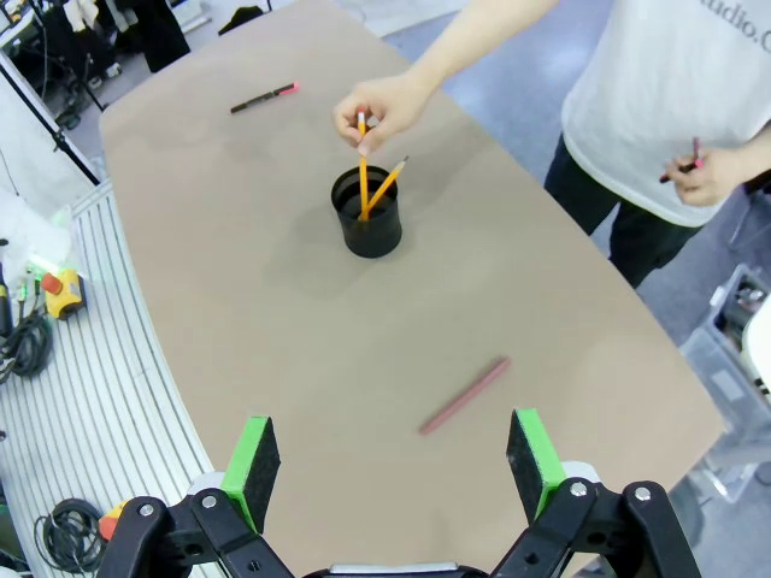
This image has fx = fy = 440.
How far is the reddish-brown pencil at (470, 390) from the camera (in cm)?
53.4
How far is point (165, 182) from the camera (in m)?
0.689
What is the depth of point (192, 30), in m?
2.398
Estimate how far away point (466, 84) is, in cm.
197.2
